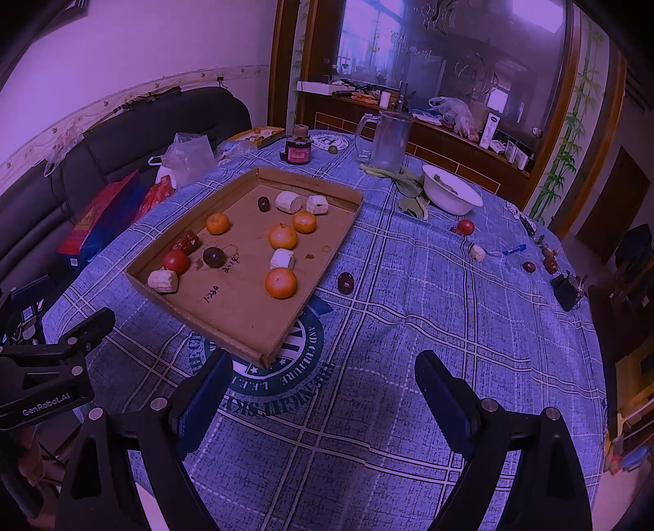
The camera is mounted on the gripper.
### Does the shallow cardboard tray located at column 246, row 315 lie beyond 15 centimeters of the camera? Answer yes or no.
yes

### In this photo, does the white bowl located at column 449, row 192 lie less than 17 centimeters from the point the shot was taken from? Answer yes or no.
no

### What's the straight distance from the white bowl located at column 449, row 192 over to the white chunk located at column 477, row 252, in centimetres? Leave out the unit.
12.6

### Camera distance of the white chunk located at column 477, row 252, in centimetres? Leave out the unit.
36.8

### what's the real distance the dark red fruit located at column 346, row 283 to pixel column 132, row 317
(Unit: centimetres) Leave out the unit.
25.7

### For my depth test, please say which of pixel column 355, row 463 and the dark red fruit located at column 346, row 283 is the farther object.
dark red fruit located at column 346, row 283

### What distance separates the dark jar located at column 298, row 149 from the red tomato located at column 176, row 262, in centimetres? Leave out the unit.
36.8

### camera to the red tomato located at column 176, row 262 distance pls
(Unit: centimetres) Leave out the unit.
26.2

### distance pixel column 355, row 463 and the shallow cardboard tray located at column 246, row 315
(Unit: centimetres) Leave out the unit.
17.8

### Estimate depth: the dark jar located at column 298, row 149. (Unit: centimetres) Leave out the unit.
48.9

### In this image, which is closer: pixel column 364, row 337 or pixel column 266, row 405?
pixel column 266, row 405

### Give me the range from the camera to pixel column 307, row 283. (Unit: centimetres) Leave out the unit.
29.2

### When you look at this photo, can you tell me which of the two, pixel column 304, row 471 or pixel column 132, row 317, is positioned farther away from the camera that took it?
pixel column 132, row 317

